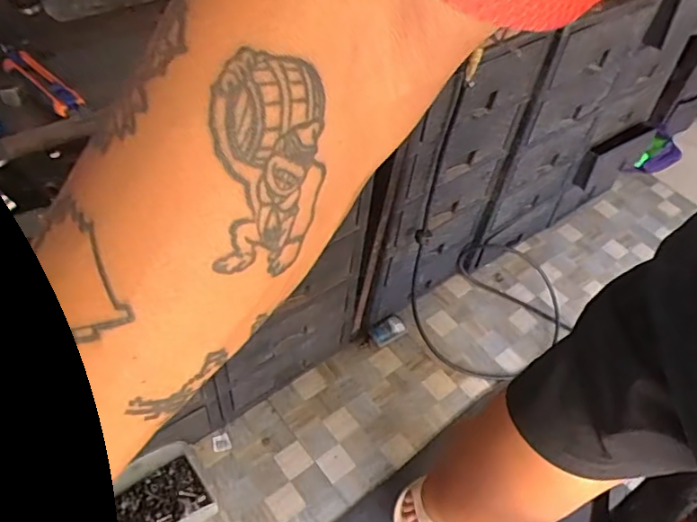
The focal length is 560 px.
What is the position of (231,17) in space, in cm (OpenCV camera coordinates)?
(-2.8, -5.8, 13.3)

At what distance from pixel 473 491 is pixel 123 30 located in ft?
2.137

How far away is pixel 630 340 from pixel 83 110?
53.1 centimetres

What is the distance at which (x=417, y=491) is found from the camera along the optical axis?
1.156 m

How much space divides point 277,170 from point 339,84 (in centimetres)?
2.8

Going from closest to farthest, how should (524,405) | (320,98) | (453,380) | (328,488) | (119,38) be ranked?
(320,98) → (524,405) → (119,38) → (328,488) → (453,380)

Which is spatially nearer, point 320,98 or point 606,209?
point 320,98

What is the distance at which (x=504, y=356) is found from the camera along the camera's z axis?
1.514m

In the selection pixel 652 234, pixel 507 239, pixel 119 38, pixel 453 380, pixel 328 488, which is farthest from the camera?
pixel 652 234

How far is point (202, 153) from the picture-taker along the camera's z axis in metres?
0.140

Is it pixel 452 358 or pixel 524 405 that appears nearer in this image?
pixel 524 405

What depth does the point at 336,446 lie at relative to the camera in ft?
4.216

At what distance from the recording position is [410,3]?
139 mm

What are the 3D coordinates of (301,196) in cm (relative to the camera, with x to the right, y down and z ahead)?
(-1.3, -1.9, 16.0)

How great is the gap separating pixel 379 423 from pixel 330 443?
0.129m

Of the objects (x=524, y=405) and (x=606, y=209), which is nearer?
(x=524, y=405)

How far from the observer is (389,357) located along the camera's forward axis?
1.453 metres

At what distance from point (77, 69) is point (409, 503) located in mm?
976

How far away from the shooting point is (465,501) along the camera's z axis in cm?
56.7

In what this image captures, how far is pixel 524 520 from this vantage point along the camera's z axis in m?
0.550

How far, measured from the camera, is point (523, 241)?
5.835 ft

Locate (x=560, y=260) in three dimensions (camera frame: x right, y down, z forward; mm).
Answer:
(676, -3, 1753)

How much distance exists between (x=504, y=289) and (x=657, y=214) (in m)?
0.775
